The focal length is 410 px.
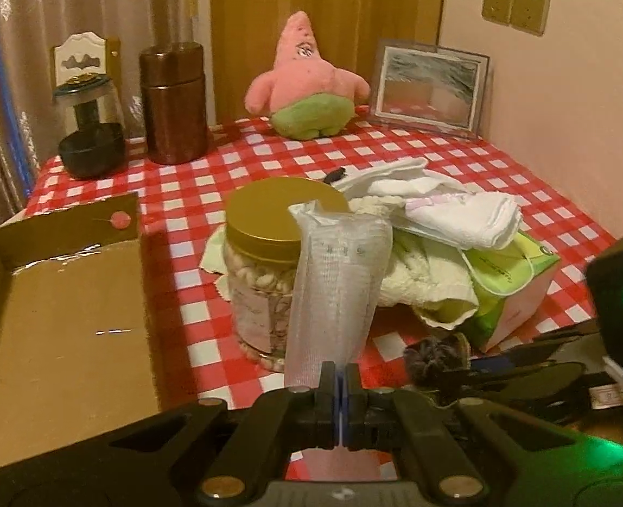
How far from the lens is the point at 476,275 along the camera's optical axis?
0.305 m

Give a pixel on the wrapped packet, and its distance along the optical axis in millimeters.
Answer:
(333,293), 155 millimeters

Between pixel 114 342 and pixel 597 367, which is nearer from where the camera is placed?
pixel 597 367

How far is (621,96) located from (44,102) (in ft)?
5.967

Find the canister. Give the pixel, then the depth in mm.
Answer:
[173,102], 602 mm

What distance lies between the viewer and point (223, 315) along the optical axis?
39.5 cm

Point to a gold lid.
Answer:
[279,217]

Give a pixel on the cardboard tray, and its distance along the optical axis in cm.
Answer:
[48, 331], 35.9 cm

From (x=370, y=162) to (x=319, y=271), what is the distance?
0.528 m

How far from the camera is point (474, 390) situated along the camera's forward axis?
22.1 cm

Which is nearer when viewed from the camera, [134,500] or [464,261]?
[134,500]

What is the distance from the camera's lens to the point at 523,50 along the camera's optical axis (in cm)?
60.4

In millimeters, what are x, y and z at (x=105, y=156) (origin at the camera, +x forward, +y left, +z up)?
(608, 349, 165)

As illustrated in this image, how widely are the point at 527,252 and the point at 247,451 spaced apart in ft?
1.106

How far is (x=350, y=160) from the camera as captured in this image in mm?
658

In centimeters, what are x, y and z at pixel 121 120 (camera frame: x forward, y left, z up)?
(63.6, 33.8, 23.6)

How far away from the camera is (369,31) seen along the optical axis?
77.7 centimetres

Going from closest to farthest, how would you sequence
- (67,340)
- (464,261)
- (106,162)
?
(464,261)
(67,340)
(106,162)

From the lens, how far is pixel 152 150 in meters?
0.653

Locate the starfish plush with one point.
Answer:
(306,78)

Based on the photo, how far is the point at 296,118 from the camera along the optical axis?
682 millimetres

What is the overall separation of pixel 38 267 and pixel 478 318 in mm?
512
